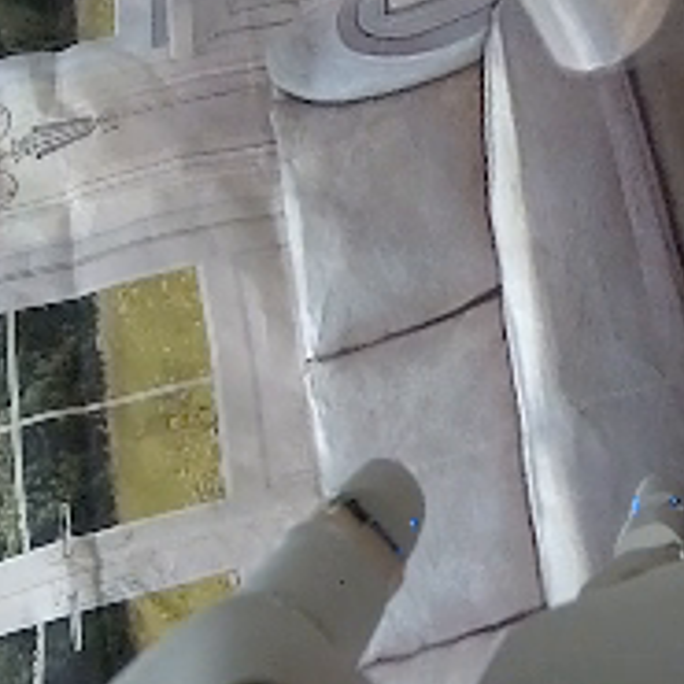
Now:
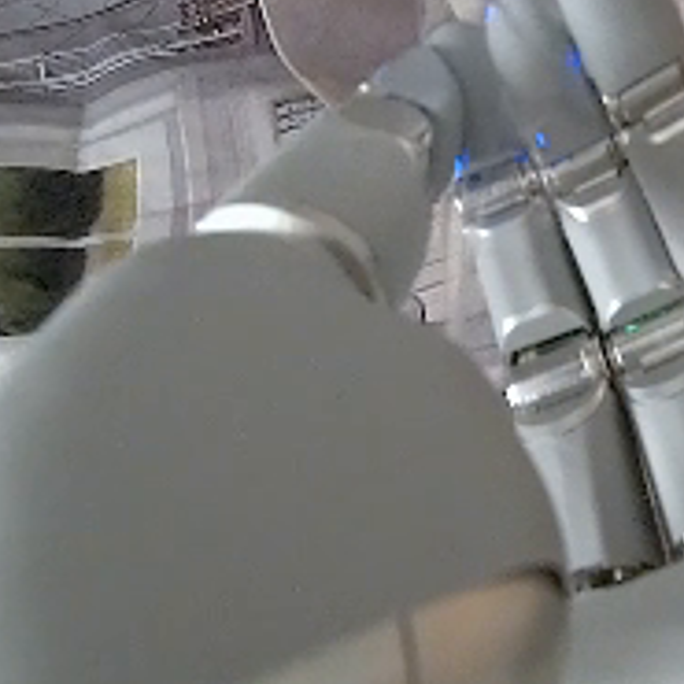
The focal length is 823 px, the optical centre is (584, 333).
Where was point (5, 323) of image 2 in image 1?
[10, 43]
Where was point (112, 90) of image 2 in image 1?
out of view
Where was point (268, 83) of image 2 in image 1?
out of view
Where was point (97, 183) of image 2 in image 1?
out of view
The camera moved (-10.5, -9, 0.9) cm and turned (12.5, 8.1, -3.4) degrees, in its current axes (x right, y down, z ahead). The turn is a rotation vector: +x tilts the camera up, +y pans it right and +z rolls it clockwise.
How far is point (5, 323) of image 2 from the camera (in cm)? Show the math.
In image 1: (10, 43)
Lens distortion: small, but non-square pixels can throw off triangulation
Estimated depth ≈ 58.5 cm
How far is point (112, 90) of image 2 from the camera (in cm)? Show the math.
In image 1: out of view, so can't triangulate
Estimated depth ≈ 73.1 cm
